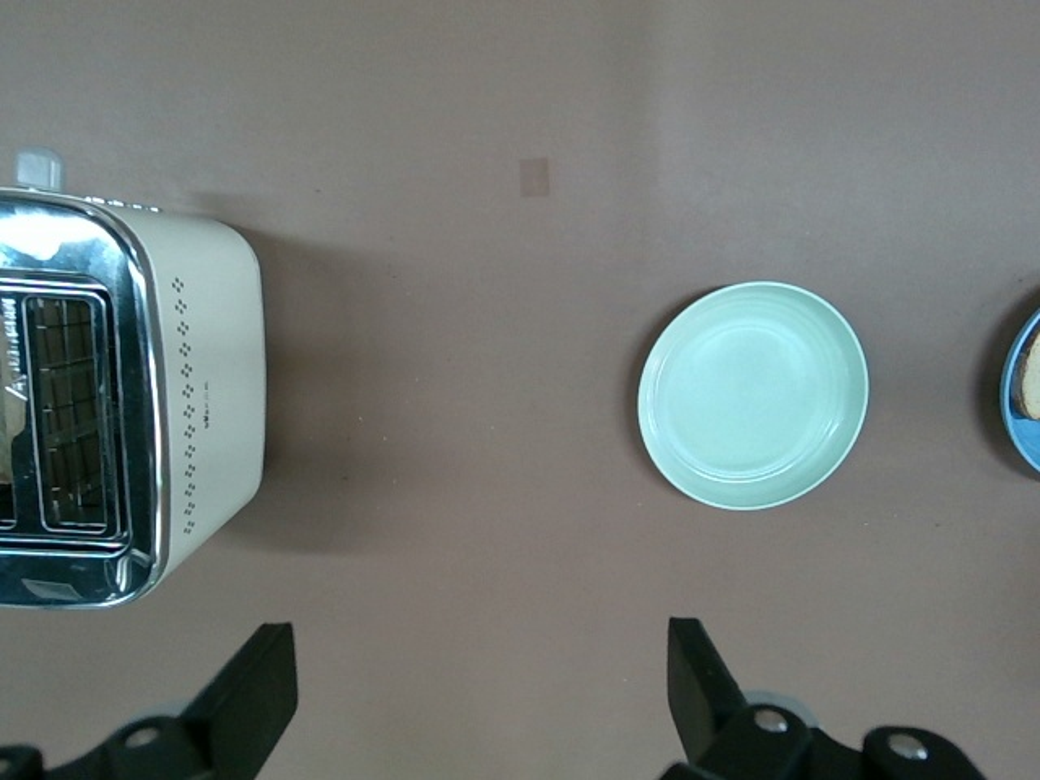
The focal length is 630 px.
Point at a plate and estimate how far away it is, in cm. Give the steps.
Location: (753, 385)
Edge pixels: (639, 395), (866, 395)
Size in the image = 866 - 639 = 227 px
Real size: about 19.7 cm
Distance = focal length * real size / size in the image = 630 * 19.7 / 227 = 54.7 cm
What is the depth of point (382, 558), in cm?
57.7
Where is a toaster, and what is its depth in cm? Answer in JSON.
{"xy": [132, 304], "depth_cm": 34.8}
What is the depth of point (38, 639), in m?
0.583
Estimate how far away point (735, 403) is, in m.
0.550
